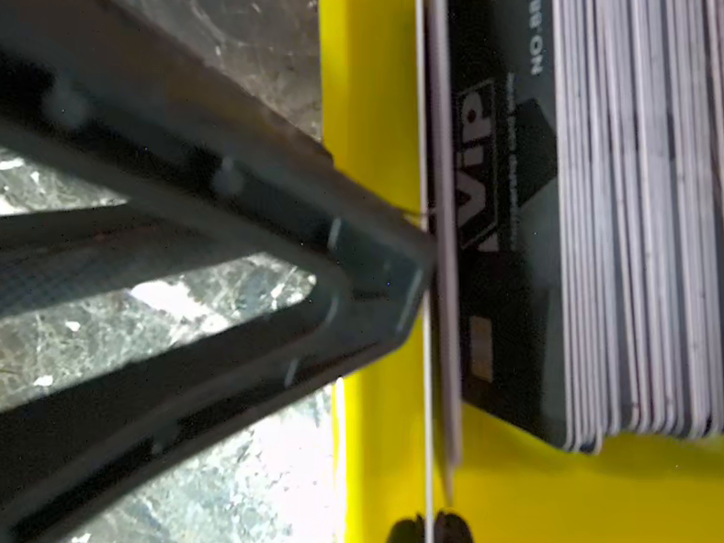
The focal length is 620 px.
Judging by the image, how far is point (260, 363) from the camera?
0.07 metres

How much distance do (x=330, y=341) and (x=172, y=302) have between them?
0.10 m

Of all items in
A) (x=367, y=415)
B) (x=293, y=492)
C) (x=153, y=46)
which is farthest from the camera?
(x=293, y=492)

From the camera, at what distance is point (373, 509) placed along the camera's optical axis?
11.4 centimetres

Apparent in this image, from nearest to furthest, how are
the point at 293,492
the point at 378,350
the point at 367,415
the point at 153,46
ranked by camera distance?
the point at 153,46
the point at 378,350
the point at 367,415
the point at 293,492

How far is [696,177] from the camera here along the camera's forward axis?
0.09m

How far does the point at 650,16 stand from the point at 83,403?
0.09 meters

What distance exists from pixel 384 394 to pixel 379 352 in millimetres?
42

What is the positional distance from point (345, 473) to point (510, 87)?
0.07 meters

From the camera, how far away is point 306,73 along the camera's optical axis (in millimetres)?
153

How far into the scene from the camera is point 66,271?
9.3 cm

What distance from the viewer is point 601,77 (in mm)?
90

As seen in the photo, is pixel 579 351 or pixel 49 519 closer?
pixel 49 519

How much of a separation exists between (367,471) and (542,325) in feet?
0.13

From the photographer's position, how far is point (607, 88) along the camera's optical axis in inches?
3.55

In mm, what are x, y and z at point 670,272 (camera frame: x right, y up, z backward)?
(47, 0, -89)

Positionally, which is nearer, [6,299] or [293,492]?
[6,299]

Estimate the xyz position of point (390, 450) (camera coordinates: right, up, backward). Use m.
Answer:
(0.006, -0.031, -0.120)

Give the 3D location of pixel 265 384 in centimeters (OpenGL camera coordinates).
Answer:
(-1.0, -1.1, -7.2)

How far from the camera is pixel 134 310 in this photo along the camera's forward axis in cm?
16.9

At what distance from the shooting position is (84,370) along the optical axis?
0.17 metres

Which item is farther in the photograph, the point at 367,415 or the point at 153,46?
the point at 367,415

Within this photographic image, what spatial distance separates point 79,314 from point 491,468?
0.368 feet
